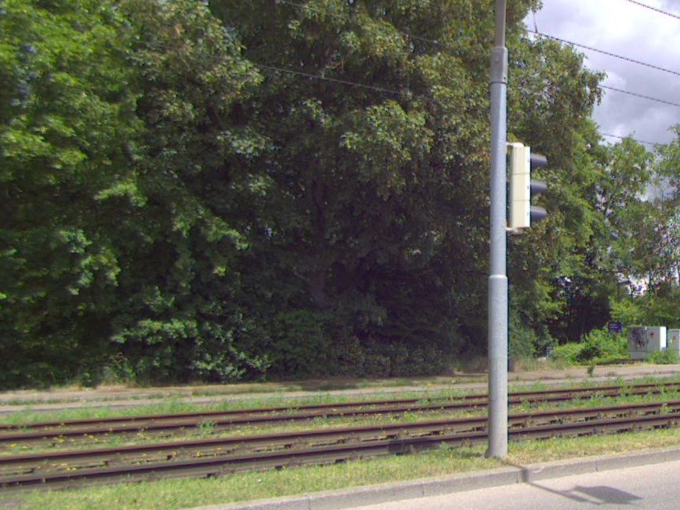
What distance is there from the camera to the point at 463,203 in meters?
26.3

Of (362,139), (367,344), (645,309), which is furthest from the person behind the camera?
(645,309)

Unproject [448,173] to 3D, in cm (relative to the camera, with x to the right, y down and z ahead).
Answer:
(346, -248, 2524)

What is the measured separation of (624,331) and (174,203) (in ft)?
74.5

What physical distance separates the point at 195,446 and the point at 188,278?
39.8 feet

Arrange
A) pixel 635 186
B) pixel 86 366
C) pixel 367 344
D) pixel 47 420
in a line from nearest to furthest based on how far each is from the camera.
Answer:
pixel 47 420 → pixel 86 366 → pixel 367 344 → pixel 635 186

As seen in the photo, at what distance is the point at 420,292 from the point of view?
2557 cm

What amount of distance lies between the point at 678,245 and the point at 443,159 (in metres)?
20.7

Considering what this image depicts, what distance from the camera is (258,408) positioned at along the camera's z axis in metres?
12.5

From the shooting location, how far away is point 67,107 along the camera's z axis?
19.0 metres

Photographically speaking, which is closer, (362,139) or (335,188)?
(362,139)

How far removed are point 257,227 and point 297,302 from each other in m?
2.40

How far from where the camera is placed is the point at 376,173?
18670mm

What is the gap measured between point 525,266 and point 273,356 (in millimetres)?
8258

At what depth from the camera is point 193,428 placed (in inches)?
433

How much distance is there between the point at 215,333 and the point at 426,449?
14271 millimetres

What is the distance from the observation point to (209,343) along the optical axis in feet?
70.7

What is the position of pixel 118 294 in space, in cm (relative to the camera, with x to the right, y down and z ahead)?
(-539, 98, 2101)

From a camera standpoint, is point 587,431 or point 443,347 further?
point 443,347

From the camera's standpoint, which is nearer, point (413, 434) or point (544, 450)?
point (544, 450)

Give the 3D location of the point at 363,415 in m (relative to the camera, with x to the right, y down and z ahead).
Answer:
(0.36, 2.36, 12.14)

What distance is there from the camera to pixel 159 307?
21295 mm

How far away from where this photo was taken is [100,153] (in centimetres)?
2204
